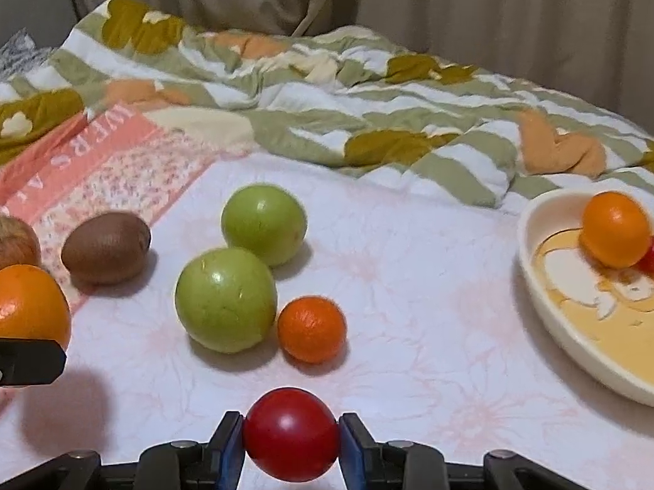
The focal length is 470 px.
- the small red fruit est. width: 30 mm
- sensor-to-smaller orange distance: 268 mm
